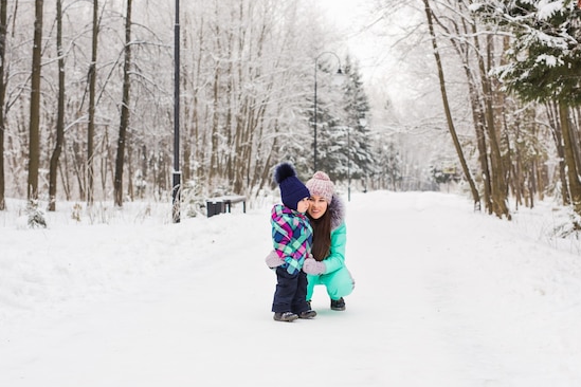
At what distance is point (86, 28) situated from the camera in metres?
19.8

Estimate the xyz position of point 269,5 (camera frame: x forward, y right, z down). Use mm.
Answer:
(27774, -1095, -9704)

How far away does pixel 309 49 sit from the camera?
3126 centimetres

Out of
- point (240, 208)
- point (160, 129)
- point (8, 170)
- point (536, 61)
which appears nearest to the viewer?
point (536, 61)

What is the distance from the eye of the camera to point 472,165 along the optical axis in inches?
1431

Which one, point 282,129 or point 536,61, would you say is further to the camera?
point 282,129

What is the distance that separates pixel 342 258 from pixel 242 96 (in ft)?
74.1

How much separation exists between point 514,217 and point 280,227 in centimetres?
1839

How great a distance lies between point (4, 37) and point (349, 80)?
4643cm

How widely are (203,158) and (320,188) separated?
88.3ft

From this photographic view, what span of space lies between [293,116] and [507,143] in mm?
12305

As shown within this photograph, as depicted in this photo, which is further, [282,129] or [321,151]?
[321,151]

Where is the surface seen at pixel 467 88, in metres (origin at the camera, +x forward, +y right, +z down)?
(22.25, 7.31, -4.36)

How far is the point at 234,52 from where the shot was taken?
86.1 feet

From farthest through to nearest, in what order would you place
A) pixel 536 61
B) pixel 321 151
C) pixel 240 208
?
1. pixel 321 151
2. pixel 240 208
3. pixel 536 61

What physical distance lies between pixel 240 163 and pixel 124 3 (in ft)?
32.4

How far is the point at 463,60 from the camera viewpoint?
61.3 ft

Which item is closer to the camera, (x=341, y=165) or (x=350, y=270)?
(x=350, y=270)

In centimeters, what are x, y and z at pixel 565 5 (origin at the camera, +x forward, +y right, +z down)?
(735, 376, -257)

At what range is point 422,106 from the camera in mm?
28778

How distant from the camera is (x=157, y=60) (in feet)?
59.8

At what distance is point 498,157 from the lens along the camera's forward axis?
18.4m

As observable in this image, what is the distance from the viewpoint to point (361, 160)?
56574 mm
